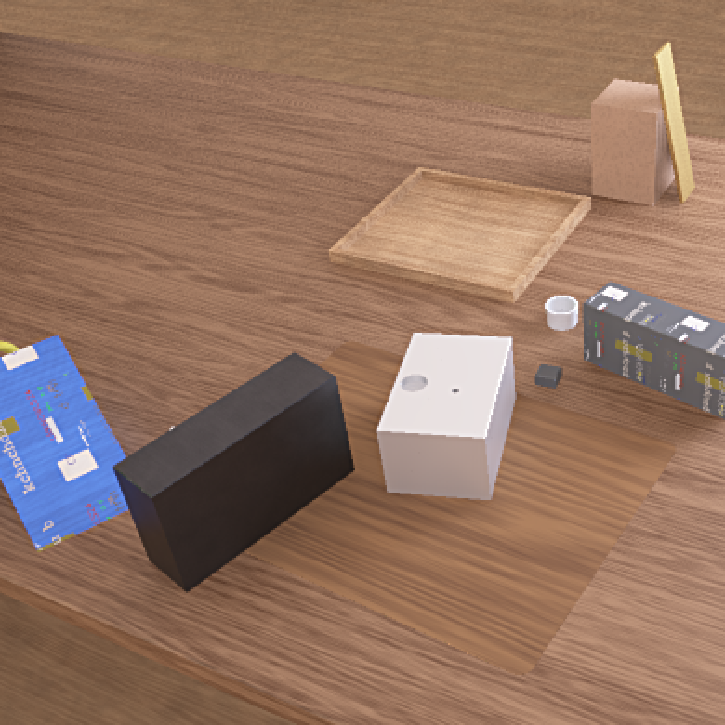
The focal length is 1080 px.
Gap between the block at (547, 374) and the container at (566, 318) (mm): 73
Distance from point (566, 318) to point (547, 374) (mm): 91
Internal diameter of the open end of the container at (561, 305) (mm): 30
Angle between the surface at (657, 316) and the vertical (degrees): 90
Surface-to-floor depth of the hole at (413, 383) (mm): 8
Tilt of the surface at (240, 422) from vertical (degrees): 89
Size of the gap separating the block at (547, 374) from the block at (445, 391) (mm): 26
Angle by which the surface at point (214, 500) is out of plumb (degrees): 0
